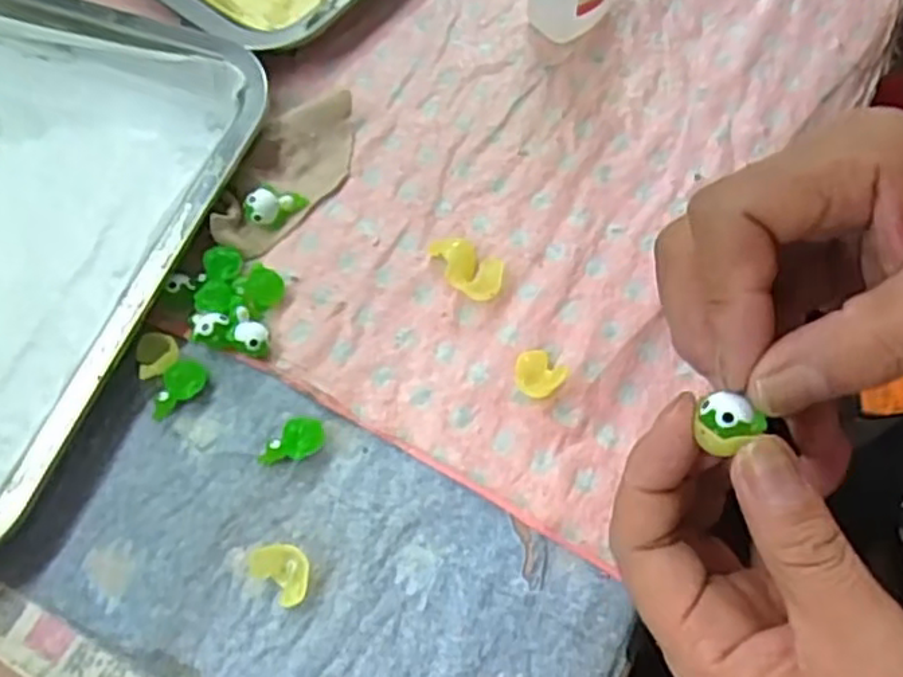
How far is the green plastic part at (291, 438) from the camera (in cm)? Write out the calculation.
Opposite edges: (260, 455), (324, 444)
Physical size ≈ 2.5 cm
Size in pixels = √((324 − 260)² + (455 − 444)²) = 65 px
Focal length ≈ 800 px
Depth = focal length × physical size / size in pixels = 800 × 2.5 / 65 = 30.8 cm
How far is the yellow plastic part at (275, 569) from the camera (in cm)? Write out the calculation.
Opposite edges: (284, 543), (284, 608)
Physical size ≈ 2.4 cm
Size in pixels = 608 − 543 = 65 px
Depth = focal length × physical size / size in pixels = 800 × 2.4 / 65 = 29.5 cm
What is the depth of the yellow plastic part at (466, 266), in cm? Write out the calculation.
Opposite edges: (429, 245), (501, 289)
Physical size ≈ 3.6 cm
Size in pixels = √((501 − 429)² + (289 − 245)²) = 84 px
Depth = focal length × physical size / size in pixels = 800 × 3.6 / 84 = 34.3 cm
